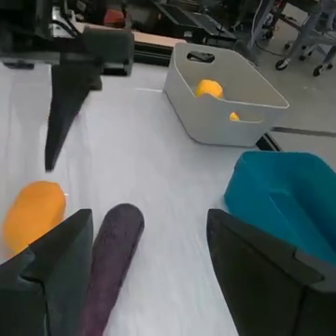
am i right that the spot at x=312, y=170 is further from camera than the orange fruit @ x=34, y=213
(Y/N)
Y.

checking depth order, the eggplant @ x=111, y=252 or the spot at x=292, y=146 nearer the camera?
Going with the eggplant @ x=111, y=252.

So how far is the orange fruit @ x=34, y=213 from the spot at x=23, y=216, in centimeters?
Somewhere around 1.0 centimeters.

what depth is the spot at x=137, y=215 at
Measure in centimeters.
It's 29.1 centimeters away.

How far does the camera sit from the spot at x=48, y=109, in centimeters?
The spot at x=48, y=109 sits about 42.2 centimeters away.

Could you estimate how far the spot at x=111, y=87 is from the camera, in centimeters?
Looks like 52.6 centimeters.

